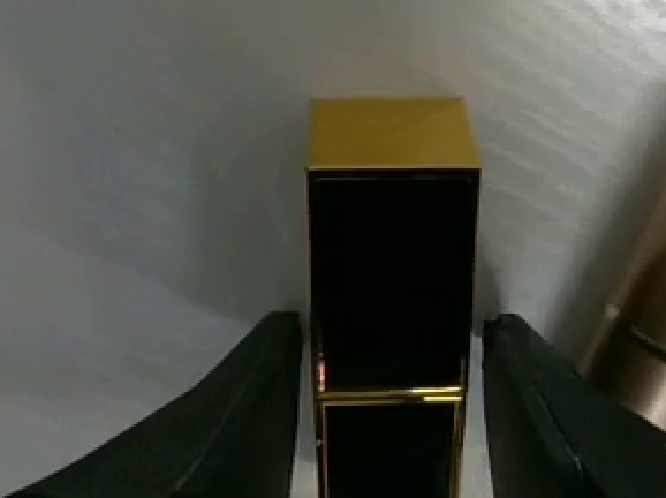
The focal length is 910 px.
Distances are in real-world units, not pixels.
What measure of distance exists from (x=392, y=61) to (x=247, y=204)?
0.031 metres

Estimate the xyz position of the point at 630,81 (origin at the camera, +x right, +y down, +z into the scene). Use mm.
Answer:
(43, -24, 127)

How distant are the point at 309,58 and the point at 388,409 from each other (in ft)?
0.171

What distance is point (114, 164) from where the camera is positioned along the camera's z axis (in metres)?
0.135

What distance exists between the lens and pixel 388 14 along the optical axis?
12.3 centimetres

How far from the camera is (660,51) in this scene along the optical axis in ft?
0.409

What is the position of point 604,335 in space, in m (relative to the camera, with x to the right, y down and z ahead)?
(0.043, 0.014, 0.141)

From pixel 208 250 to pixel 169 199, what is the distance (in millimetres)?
10

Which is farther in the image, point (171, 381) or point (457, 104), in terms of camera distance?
point (171, 381)

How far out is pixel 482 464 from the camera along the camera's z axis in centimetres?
16.8

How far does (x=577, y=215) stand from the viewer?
139mm

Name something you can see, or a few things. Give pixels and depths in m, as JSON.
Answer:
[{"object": "black-and-gold case", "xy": [390, 243], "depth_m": 0.121}]

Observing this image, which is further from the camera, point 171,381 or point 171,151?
point 171,381

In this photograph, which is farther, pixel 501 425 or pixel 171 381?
pixel 171 381

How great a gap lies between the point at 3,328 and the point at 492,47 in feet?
0.294

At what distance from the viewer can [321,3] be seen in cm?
12.2

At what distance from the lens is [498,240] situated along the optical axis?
0.142 meters

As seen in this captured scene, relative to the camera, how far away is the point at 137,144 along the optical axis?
0.438 feet
